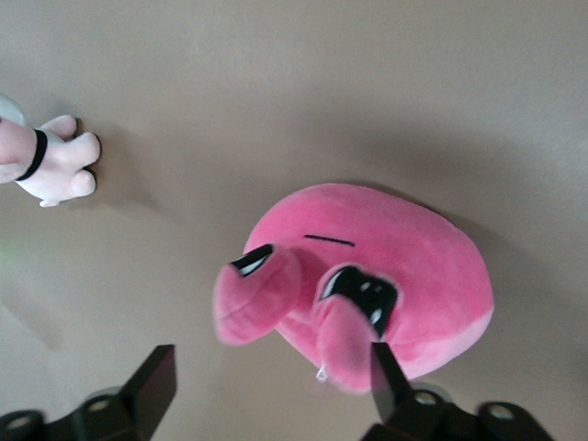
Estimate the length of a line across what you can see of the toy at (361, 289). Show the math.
True size ≈ 17.4 cm
Edges: (246, 244), (480, 335)
Size in pixels = sqrt((480 - 246)^2 + (335 - 244)^2) = 251 px
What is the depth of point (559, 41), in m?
0.25
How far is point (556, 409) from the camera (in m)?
0.29
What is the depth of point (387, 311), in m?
0.16
